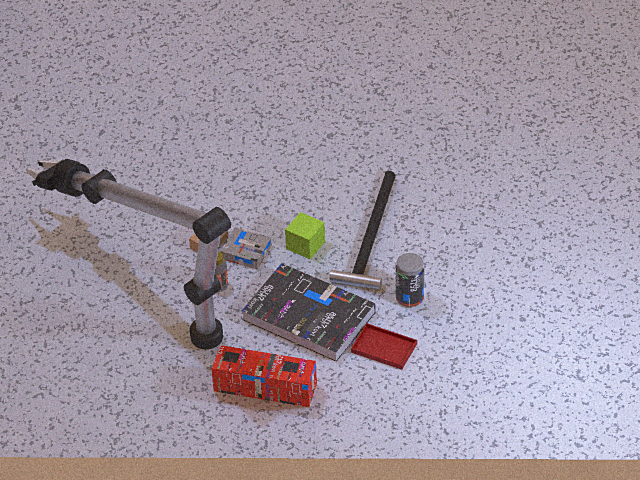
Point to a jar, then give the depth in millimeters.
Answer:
(409,280), 5234 millimeters

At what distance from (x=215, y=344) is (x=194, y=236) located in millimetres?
303

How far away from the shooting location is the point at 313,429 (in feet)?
16.651

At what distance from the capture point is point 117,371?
5.198 m

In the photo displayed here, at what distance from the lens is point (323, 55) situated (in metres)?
5.862

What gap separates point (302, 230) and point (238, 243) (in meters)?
0.145

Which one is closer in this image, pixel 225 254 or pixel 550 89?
pixel 225 254

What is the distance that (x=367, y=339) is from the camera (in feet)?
17.180

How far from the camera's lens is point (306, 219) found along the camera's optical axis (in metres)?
5.403

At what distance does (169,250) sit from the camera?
5436mm

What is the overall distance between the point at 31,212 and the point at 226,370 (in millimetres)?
705

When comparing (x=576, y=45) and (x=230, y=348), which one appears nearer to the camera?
(x=230, y=348)

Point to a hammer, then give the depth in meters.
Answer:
(367, 243), 5.399 meters

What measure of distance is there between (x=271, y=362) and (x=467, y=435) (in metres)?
0.427

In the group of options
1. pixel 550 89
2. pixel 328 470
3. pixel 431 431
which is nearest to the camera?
pixel 328 470

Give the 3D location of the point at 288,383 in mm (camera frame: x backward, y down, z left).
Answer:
(-5075, 292, 64)

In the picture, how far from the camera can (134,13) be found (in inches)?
235.65

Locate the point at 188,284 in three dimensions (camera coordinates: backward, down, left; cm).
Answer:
(-511.4, 9.1, 27.0)

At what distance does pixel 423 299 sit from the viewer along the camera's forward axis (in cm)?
530.6
